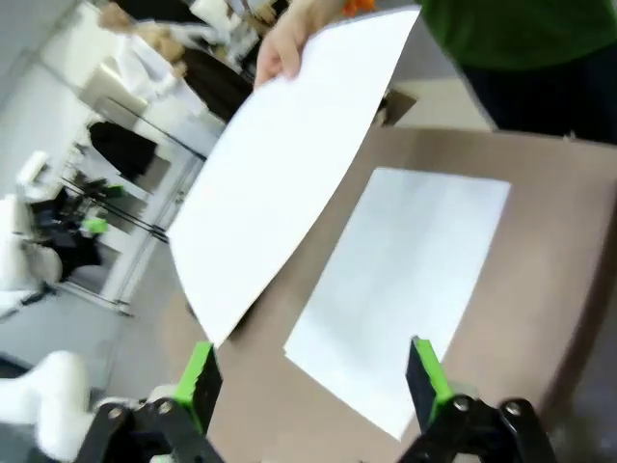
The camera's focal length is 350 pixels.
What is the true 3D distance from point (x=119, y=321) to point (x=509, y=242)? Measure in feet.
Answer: about 15.9 feet
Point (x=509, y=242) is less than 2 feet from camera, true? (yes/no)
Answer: yes
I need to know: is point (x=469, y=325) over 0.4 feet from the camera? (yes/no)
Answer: yes
